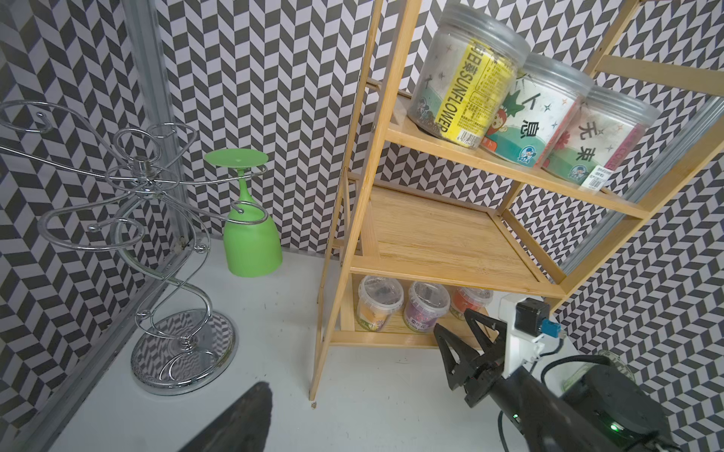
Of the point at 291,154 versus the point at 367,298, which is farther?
the point at 291,154

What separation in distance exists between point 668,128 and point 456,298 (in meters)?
0.716

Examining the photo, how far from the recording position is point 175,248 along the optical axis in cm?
61.7

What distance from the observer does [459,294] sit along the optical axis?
1.499ft

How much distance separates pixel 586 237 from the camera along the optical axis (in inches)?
33.42

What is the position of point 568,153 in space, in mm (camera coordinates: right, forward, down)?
(214, 293, -96)

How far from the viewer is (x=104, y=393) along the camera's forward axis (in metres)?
0.387

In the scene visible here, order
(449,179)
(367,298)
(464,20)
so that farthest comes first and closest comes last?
(449,179) → (367,298) → (464,20)

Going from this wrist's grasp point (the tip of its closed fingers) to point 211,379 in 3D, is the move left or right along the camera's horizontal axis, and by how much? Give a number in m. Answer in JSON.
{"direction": "left", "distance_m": 0.295}

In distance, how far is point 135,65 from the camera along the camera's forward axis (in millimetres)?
439

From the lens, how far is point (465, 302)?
1.473 feet

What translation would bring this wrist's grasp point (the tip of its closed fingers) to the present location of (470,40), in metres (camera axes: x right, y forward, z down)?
(0.071, 0.111, -0.204)

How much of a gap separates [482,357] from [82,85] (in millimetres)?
653

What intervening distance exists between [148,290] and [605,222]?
123.2 cm

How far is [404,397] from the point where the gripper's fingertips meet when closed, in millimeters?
490

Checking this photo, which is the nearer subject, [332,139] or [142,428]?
[142,428]

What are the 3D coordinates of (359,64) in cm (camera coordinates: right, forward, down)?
(-4.6, 50.2, -33.0)

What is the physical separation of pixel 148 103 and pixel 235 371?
1.622 ft

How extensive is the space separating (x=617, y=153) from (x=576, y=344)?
804mm

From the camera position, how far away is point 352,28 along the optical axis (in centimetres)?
47.0

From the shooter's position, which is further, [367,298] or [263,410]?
[367,298]

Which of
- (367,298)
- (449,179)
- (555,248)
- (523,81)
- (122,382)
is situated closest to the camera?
(523,81)

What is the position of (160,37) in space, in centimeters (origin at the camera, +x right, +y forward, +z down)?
(-38.9, 44.4, -33.4)

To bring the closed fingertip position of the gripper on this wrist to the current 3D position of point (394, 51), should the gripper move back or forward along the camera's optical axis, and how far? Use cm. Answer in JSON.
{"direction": "forward", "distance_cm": 8.0}

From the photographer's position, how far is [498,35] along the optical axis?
0.198 metres

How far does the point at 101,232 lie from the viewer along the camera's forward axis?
0.431 metres

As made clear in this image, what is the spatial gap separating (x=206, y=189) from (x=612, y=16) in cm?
94.2
